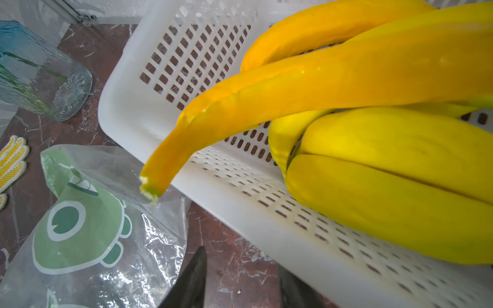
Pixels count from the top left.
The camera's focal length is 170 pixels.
**Give the vertical distance between the gripper's pointing direction and the white basket seen at 159,54 in the hand-mounted camera view.**
You need 0.095 metres up.

**Sideways, where's the white basket seen at 159,54 compared to the fingertips?**
About 0.079 metres left.

**fingertips to the white basket seen at 159,54, forward component along the gripper's pointing direction only?**
The white basket seen at 159,54: 0.126 metres.

